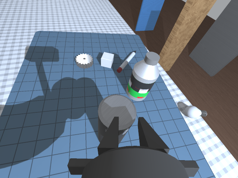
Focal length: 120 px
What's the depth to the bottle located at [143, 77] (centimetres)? 25.3 centimetres
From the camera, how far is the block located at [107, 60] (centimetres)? 36.4 centimetres
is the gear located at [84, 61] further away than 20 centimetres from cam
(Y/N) Y
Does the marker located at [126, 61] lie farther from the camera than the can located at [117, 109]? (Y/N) Y
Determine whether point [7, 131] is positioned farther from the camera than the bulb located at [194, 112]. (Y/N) N
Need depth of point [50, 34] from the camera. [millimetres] 457 millimetres
